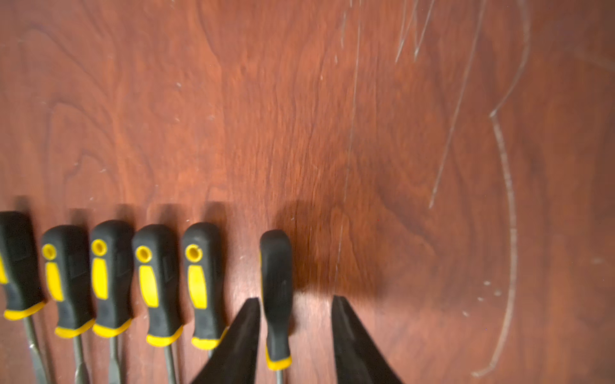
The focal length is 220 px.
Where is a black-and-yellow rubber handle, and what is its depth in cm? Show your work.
Location: (154, 242)
Opposite edges: (153, 224), (162, 347)
Size in pixels = √((162 - 153)² + (347 - 224)²) = 123 px
Actual size ≈ 6.3 cm
Distance from the camera = focal length × actual size / size in pixels = 220 × 6.3 / 123 = 11.3 cm
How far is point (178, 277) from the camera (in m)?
0.121
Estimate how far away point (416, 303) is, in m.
0.102
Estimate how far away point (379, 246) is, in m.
0.101
